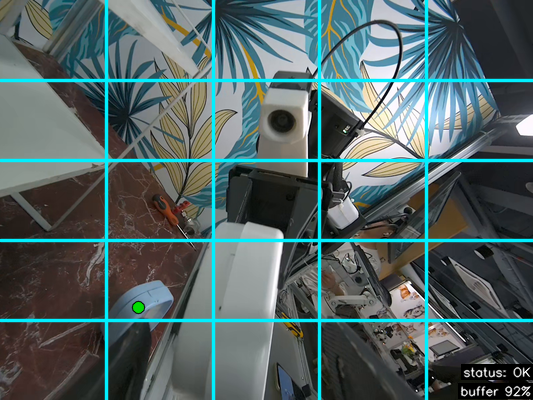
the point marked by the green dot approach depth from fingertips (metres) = 0.153
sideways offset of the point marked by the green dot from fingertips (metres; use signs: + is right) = -0.137
